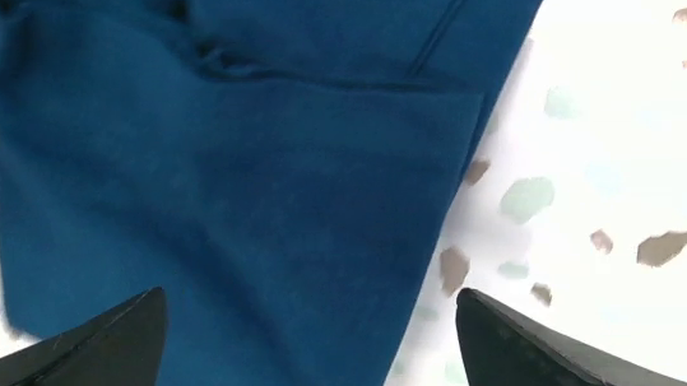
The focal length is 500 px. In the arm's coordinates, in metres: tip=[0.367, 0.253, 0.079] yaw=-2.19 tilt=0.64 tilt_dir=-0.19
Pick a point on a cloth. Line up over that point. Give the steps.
Cloth: at (281, 69)
Spot straight below the gripper: (348, 253)
Error right in the picture ≈ -0.026 m
Error up in the picture ≈ 0.067 m
Picture right, in the arm's axes = (cos(yaw), sin(yaw)) = (cos(-2.19), sin(-2.19)) = (-0.580, -0.814)
Picture up, in the arm's axes = (-sin(yaw), cos(yaw)) = (0.814, -0.580)
Move = error right × picture right + error up × picture up = -0.026 × (-0.580, -0.814) + 0.067 × (0.814, -0.580) = (0.070, -0.018) m
New position = tip + move = (0.367, 0.253) + (0.070, -0.018) = (0.437, 0.235) m
Distance to move = √(0.070² + (-0.018)²) = 0.072 m
Lined up already (within 0.02 m)? 0.072 ≥ 0.02, so no
